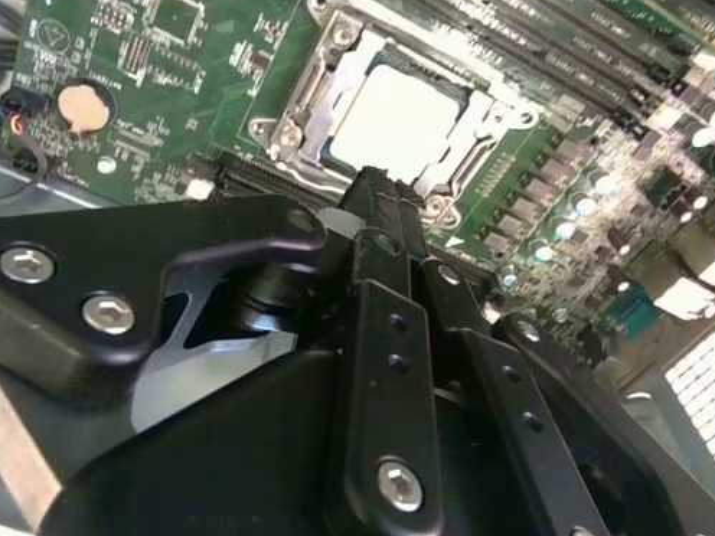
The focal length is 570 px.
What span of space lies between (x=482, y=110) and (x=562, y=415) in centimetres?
14.9

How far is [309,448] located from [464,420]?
2.9 cm

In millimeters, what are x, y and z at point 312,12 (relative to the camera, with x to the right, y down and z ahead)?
(-17, -94, 205)

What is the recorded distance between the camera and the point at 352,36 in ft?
0.670

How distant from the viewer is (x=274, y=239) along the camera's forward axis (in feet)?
0.331

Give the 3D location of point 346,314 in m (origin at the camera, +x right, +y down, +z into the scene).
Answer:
(-0.002, 0.008, 0.096)

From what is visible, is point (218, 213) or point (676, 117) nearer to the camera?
point (218, 213)

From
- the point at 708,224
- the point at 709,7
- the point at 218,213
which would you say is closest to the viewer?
the point at 218,213

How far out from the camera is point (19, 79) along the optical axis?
21.9 cm

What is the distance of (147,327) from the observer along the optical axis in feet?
0.232

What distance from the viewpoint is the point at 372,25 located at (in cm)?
20.6

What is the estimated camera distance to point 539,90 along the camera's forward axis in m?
0.225

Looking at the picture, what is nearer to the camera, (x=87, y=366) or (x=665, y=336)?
(x=87, y=366)

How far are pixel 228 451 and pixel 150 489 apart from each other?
10 millimetres

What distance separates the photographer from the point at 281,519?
62 millimetres

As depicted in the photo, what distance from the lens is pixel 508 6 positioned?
0.203 m

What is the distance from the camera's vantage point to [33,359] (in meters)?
0.065

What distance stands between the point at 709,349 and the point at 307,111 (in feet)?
0.656

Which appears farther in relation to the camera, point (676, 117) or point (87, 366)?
point (676, 117)

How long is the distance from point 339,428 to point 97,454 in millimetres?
28

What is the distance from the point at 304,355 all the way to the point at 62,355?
0.112ft

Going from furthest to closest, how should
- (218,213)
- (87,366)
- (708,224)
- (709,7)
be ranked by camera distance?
1. (708,224)
2. (709,7)
3. (218,213)
4. (87,366)

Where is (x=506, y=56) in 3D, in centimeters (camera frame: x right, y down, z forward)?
(5.7, -8.1, 21.5)
